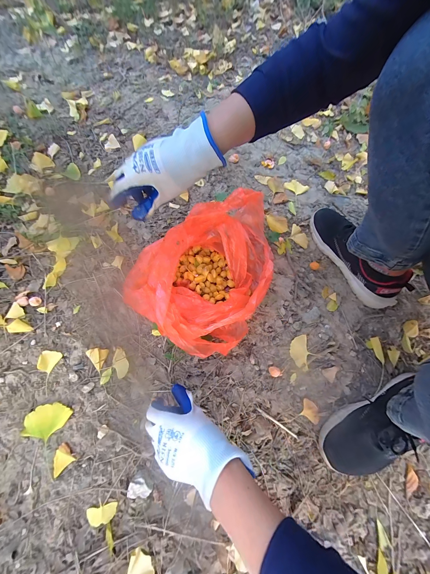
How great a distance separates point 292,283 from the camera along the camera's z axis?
0.523 meters

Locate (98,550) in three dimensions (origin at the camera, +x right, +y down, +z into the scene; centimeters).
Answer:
(-17.9, 40.5, 34.3)

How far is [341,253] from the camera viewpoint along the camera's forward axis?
20.34 inches

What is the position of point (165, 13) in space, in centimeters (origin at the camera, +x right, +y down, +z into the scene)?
(-19.5, -107.3, 87.4)

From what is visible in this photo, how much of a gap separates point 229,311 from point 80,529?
16.39 inches

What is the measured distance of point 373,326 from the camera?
0.520 m

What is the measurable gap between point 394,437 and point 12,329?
0.738 metres

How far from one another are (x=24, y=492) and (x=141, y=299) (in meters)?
0.362

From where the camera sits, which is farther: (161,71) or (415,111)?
(161,71)

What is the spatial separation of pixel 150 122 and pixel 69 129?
255 millimetres

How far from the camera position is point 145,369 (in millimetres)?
433

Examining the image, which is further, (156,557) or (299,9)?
(299,9)

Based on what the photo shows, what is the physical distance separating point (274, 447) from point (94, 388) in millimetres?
355

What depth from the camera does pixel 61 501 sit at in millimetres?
361

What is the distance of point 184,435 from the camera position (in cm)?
28.9

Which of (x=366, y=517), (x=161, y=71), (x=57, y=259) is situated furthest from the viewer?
(x=161, y=71)

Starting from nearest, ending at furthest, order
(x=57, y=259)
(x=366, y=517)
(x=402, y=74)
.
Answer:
1. (x=402, y=74)
2. (x=366, y=517)
3. (x=57, y=259)

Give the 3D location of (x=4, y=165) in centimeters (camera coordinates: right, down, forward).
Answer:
(-59.4, -34.3, 62.9)

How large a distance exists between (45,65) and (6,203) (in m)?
0.653

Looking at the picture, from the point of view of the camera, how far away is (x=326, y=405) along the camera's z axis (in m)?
0.445

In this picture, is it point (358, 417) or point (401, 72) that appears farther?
point (358, 417)

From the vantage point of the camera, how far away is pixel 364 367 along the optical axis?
485 mm

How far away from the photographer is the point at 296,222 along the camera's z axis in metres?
0.588
